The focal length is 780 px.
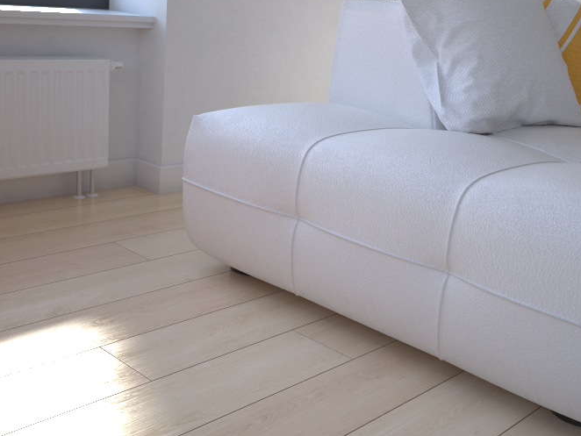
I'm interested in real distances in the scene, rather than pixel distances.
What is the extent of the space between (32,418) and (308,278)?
67 centimetres

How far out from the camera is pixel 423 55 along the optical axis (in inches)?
80.2

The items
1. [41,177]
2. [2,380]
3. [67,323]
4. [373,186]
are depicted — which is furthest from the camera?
[41,177]

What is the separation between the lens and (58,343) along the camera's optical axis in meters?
1.62

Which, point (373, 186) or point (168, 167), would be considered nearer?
point (373, 186)

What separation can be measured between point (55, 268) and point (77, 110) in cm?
68

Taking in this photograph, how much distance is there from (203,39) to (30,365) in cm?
151

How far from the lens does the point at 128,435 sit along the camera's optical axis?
1.32 m

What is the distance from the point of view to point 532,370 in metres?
1.38

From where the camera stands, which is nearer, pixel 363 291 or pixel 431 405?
pixel 431 405

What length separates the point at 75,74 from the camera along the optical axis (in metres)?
2.46

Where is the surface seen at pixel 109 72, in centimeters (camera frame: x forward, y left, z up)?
(254, 58, 47)

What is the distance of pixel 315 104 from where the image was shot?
2.07 m

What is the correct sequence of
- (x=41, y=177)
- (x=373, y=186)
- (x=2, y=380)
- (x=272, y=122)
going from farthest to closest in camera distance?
1. (x=41, y=177)
2. (x=272, y=122)
3. (x=373, y=186)
4. (x=2, y=380)

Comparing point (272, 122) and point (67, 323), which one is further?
point (272, 122)

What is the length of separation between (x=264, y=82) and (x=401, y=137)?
1.33 metres

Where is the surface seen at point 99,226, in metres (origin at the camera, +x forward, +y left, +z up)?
(2.35, 0.57, -0.03)

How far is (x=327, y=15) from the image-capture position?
3.12 metres

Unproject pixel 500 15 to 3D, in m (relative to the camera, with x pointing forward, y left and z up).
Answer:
(1.97, -0.54, 0.52)

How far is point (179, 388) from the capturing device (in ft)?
4.85

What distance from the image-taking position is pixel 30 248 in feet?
7.00

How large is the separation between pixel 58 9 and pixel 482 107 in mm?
1437

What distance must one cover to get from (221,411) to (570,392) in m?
0.61
